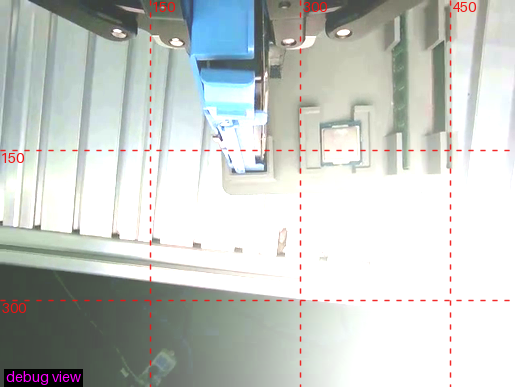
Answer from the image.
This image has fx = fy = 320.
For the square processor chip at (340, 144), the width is 3.3 centimetres.
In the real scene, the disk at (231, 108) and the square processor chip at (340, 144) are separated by 18.1 centimetres, point to point.
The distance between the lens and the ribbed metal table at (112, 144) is 30.5 centimetres.
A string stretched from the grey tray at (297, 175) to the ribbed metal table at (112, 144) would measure 17.9 centimetres.
